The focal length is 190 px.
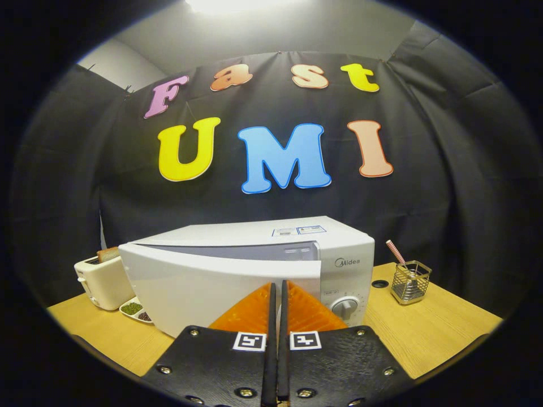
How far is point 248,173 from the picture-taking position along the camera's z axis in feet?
2.194

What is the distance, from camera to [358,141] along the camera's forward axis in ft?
2.131

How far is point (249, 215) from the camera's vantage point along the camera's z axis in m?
0.665

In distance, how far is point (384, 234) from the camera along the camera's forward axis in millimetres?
616

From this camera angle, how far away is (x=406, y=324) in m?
0.215

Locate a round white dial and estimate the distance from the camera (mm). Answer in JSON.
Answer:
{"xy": [345, 306], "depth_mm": 200}

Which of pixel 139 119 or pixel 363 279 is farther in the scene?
pixel 139 119

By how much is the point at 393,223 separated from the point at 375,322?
47.9cm

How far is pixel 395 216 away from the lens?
24.06 inches

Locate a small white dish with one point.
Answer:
(136, 310)

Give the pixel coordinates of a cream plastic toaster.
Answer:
[103,280]

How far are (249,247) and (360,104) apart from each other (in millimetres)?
848

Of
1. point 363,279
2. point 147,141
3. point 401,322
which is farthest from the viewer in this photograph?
point 147,141

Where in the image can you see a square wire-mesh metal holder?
[409,282]

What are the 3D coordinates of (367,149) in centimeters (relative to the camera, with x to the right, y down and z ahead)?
(37.9, -25.3, 64.3)

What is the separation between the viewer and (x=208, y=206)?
67.9cm

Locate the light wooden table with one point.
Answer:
(434, 333)

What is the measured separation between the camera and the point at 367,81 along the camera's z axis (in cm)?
66.4

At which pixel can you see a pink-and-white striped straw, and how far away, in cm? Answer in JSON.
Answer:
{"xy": [396, 252], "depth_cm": 38.0}

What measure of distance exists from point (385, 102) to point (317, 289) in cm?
96.7

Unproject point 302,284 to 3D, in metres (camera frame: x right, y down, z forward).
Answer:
(0.025, 0.076, 0.138)

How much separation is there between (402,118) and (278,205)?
73.6 centimetres

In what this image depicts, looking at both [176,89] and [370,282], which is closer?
[370,282]
